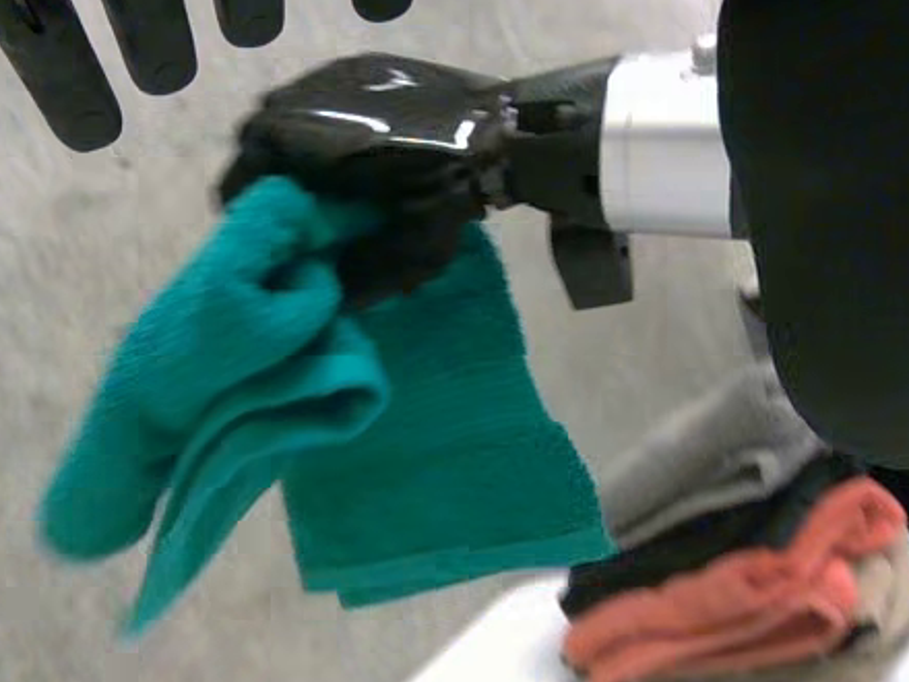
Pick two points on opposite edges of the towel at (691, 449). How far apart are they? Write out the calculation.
Actual span: about 7.8 cm
Edge pixels: (670, 415), (727, 506)
Span in pixels = sqrt((727 - 670)^2 + (506 - 415)^2) = 107 px
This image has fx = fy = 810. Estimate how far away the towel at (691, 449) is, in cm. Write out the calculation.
Distance = focal length * actual span / span in pixels = 810 * 7.8 / 107 = 59.0 cm
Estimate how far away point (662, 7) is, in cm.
189.4
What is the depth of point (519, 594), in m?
0.95
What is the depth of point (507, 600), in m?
0.95
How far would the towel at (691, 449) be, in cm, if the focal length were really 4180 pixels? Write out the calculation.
Distance = focal length * actual span / span in pixels = 4180 * 7.8 / 107 = 304.7 cm
